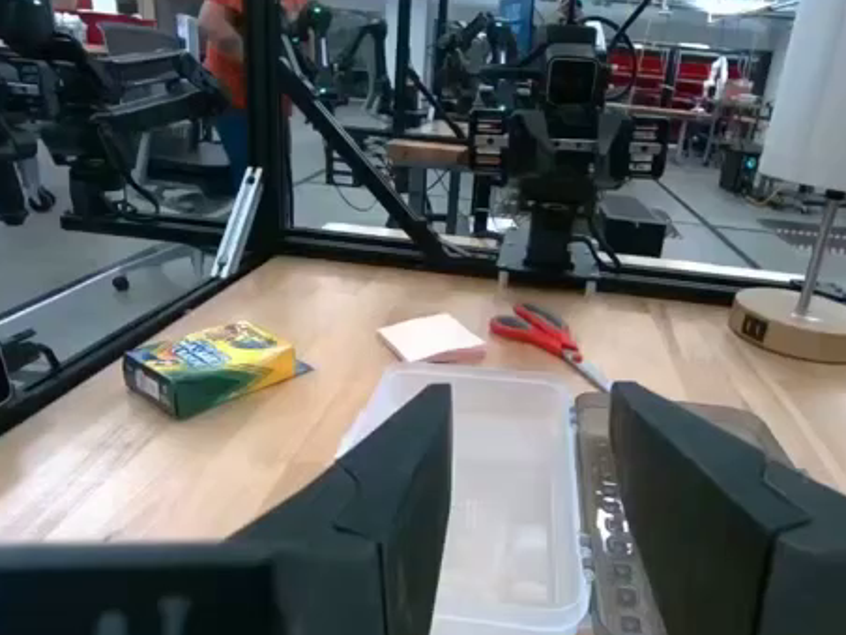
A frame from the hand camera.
Fingertips to the yellow-green crayon box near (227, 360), what's the distance?
From the end effector fingertips to the yellow-green crayon box it is 15.4 inches.
